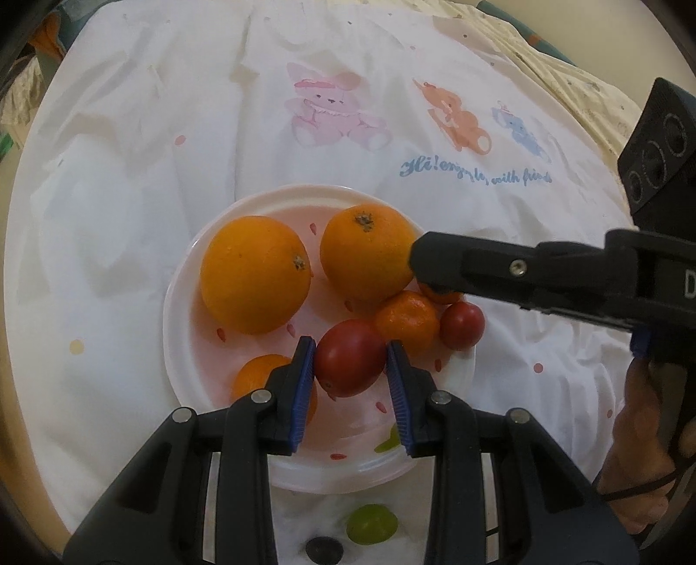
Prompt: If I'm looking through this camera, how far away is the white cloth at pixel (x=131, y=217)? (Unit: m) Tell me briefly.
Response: The camera is 0.138 metres from the white cloth at pixel (x=131, y=217).

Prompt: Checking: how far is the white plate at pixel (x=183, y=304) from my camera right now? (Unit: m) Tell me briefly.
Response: The white plate at pixel (x=183, y=304) sits about 0.128 metres away.

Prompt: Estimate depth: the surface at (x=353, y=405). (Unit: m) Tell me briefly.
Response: It's about 0.156 metres away.

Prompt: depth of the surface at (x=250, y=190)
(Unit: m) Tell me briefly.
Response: The camera is 0.180 metres from the surface at (x=250, y=190).

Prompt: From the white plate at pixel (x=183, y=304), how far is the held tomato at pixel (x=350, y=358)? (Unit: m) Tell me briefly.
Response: Somewhere around 0.097 metres.

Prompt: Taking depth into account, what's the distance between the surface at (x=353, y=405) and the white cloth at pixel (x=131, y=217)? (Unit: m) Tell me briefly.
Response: Estimated: 0.199 metres.

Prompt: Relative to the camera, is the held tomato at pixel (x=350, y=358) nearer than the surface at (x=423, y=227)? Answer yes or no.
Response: Yes

